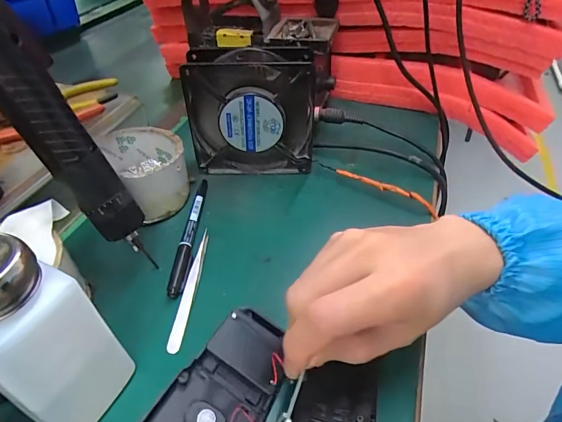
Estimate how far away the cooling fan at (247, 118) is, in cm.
37.8
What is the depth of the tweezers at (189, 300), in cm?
29.6
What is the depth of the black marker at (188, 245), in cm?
33.8
